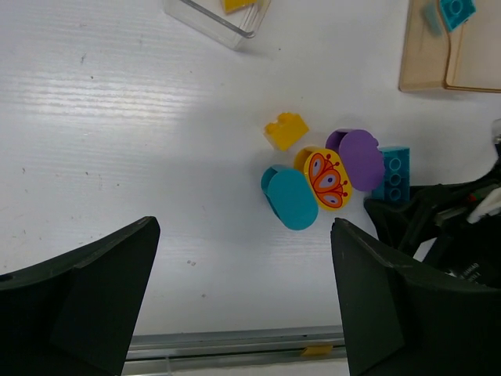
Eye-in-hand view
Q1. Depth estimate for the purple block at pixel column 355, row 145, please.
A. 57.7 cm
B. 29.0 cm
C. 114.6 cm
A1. B. 29.0 cm

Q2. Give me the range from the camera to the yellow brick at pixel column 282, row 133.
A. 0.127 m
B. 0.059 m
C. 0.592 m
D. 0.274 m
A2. D. 0.274 m

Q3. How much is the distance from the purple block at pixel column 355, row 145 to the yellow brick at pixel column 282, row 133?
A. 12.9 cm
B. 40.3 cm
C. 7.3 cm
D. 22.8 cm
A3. C. 7.3 cm

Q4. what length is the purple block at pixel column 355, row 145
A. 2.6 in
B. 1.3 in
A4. A. 2.6 in

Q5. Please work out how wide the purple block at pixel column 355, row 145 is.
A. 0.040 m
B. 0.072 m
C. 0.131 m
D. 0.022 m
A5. A. 0.040 m

